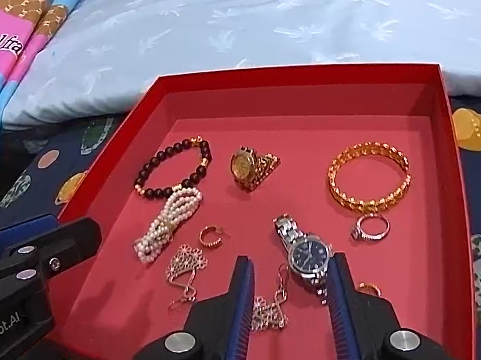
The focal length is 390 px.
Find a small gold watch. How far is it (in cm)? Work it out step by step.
Position in the image: (250, 162)
Edges: (237, 150), (265, 178)
Apparent span = √((265 - 237)² + (178 - 150)²) = 40 px
Real span ≈ 2.9 cm
Distance from the camera = focal length · real span / apparent span = 390 · 2.9 / 40 = 28.3 cm
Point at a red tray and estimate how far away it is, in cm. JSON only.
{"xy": [465, 228], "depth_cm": 16.7}
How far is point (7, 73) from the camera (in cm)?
42.5
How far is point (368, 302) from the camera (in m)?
0.093
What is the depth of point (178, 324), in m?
0.207
